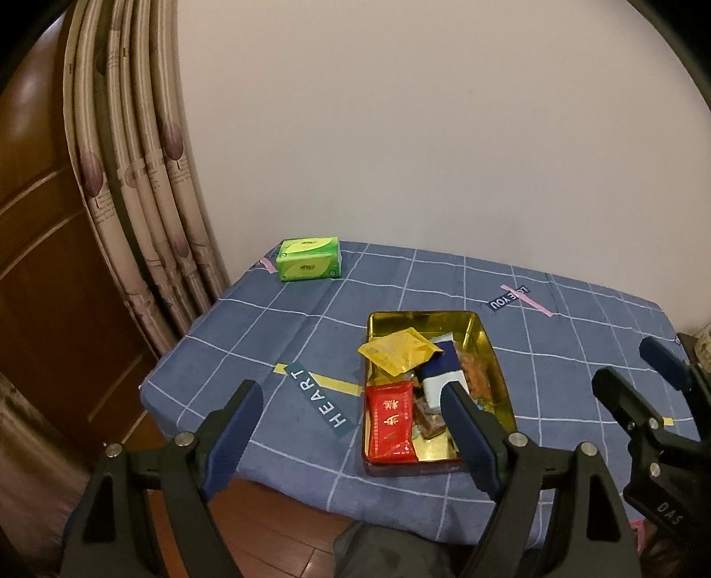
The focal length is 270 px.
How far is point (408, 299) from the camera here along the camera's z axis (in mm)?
512

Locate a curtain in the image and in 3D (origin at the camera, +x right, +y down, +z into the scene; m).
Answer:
[146, 178], at (-0.630, -0.400, 0.599)

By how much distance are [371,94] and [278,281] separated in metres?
0.482

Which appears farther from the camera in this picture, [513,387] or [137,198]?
[137,198]

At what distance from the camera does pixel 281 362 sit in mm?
406

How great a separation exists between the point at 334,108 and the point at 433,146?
24.8 centimetres

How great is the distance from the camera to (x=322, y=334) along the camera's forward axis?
45.2cm

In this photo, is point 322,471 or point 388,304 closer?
point 322,471

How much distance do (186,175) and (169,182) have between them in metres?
0.064

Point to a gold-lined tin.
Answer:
(489, 347)

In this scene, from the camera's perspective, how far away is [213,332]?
47.3 centimetres

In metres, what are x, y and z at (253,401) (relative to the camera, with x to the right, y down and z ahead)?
(-0.038, 0.037, 0.099)

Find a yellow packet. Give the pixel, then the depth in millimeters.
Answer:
(397, 352), 335 millimeters

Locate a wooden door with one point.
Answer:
(40,275)

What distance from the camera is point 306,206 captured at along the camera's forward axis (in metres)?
0.710

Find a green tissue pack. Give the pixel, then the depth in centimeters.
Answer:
(309,258), 55.6 centimeters

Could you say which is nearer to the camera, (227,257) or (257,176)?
(257,176)

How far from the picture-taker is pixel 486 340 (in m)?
0.352

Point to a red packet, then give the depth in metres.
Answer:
[390, 420], 0.295 metres

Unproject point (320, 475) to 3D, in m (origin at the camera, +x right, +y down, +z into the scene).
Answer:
(-0.034, 0.192, 0.269)

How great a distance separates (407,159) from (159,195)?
0.747m

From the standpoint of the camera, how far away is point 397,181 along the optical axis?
587 mm

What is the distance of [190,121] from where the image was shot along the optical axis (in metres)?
0.633
